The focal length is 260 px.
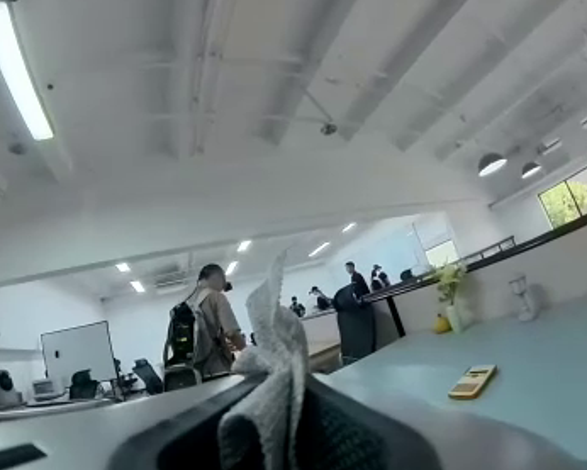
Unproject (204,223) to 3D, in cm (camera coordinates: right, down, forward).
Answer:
(-101.5, -13.9, 283.3)

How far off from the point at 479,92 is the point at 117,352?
845.0 cm

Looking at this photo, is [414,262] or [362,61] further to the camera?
[414,262]

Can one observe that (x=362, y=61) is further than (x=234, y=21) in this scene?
Yes

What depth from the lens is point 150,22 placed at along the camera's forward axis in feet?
5.256

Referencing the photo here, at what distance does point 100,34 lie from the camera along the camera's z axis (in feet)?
4.871

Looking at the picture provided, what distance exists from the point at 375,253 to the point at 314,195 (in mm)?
2600

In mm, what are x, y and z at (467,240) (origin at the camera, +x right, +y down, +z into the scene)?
(3566, 78, 4709)

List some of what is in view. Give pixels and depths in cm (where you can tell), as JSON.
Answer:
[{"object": "calculator", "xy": [475, 380], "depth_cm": 48.2}, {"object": "grey-white cloth", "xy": [263, 438]}]

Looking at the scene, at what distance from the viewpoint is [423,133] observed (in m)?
4.256

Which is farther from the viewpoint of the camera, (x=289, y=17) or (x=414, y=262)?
(x=414, y=262)

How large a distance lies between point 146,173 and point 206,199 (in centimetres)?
80.7

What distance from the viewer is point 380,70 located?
3.107 meters

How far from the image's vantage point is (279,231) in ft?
10.402

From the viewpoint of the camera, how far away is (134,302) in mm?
4957

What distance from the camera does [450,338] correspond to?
91.8cm

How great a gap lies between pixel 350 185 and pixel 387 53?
1.917 metres

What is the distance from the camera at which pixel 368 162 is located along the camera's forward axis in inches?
166.59
